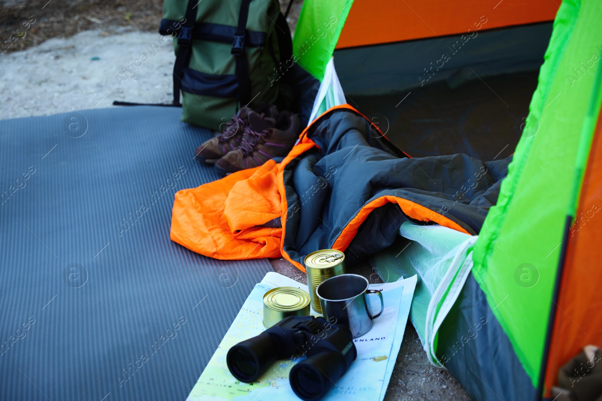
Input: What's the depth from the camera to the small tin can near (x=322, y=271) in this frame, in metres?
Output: 1.26
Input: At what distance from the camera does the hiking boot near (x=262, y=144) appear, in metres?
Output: 1.84
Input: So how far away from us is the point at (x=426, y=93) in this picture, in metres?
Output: 2.11
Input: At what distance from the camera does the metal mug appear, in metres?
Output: 1.19
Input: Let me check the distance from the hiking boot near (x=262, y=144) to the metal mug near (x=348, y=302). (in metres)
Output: 0.75
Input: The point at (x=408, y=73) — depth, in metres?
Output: 2.16
